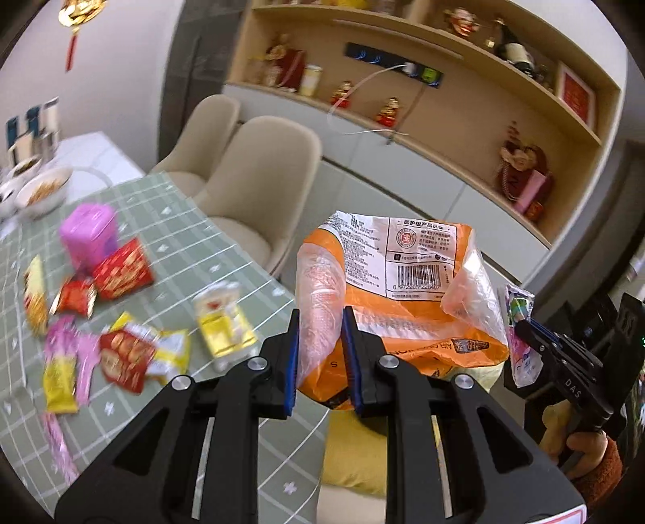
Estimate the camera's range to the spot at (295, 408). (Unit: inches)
9.7 in
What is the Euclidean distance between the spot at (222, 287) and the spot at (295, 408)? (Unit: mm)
162 mm
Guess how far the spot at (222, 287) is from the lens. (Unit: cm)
25.4 cm
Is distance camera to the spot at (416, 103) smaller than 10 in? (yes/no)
No
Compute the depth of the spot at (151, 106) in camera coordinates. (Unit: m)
1.338 m
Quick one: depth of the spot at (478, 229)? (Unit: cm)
74.3 cm
